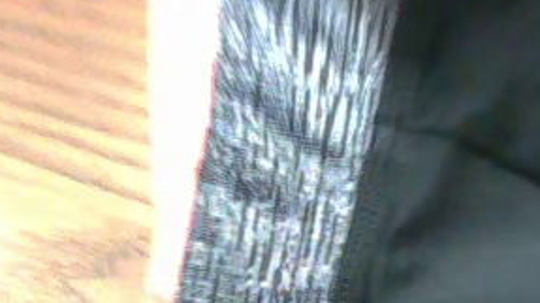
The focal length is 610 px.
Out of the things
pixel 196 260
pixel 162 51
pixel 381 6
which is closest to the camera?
pixel 381 6

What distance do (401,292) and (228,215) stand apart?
0.05m

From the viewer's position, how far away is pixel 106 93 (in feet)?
0.53

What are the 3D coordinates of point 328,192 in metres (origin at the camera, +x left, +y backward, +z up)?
(-0.015, -0.151, -0.010)

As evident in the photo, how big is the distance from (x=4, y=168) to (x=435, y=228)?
11.7 cm

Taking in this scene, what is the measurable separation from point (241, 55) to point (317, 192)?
38 millimetres

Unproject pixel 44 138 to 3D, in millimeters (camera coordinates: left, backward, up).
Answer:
(57, -172, 3)

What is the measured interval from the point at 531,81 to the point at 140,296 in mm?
123

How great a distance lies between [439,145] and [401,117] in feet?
0.04

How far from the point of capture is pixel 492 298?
150 millimetres

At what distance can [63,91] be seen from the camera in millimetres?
164

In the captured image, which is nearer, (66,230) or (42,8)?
(42,8)

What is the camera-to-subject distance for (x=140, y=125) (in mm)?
161

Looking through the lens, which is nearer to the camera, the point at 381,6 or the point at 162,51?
the point at 381,6

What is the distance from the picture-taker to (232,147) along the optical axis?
153 millimetres

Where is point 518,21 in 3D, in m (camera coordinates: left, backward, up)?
(-0.053, -0.124, 0.028)

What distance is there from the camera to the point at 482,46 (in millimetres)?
129

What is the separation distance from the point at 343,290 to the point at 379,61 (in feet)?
0.21

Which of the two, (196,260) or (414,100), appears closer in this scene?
(414,100)

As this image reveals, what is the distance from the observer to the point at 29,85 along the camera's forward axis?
0.17 meters

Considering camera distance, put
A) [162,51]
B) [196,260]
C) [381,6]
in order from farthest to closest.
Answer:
1. [196,260]
2. [162,51]
3. [381,6]

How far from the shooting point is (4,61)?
16.6 centimetres

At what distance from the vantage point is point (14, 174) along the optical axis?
0.18m
